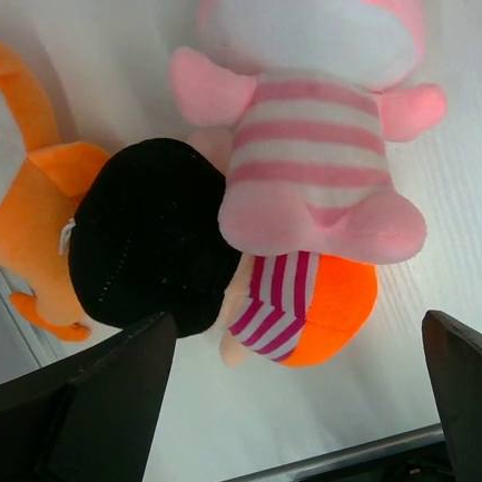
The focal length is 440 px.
The Euclidean distance from the gripper fingertips to the orange shark is 18.7 cm.
The distance separating the pink toy from the fingertips is 11.6 cm.
